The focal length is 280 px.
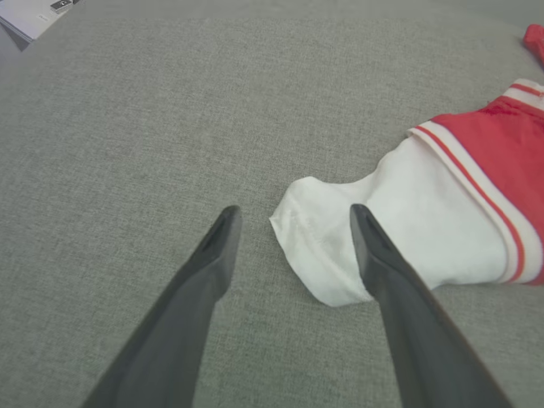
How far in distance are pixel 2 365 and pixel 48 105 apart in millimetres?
148

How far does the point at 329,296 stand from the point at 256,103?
0.410ft

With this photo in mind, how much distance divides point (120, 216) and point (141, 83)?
0.316 ft

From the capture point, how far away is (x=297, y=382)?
12.1cm

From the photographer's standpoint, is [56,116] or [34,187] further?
[56,116]

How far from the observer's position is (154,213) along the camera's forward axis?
0.15 metres

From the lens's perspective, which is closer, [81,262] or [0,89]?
[81,262]

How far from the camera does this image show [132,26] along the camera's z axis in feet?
0.70

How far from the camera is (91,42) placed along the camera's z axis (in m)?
0.21

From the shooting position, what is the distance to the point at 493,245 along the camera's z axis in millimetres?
127

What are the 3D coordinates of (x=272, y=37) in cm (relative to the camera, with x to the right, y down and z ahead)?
(0.0, -13.0, 21.0)

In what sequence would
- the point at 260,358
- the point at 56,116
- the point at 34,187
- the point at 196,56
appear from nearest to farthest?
1. the point at 260,358
2. the point at 34,187
3. the point at 56,116
4. the point at 196,56

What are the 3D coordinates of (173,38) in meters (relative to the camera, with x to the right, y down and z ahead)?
(-0.075, -0.126, 0.207)

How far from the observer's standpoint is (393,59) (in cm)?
20.5

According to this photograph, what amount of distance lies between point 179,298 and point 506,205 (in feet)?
0.51

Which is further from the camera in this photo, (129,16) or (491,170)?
(129,16)

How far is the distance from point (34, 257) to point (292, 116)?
0.16 metres

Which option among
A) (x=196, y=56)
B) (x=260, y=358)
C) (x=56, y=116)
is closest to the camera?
(x=260, y=358)

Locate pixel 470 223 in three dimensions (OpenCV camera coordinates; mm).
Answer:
(99, 10, 133)

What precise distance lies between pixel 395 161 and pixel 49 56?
0.25m

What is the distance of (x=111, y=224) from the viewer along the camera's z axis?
144 mm

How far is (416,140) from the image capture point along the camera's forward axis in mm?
159

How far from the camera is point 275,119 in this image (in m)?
0.17
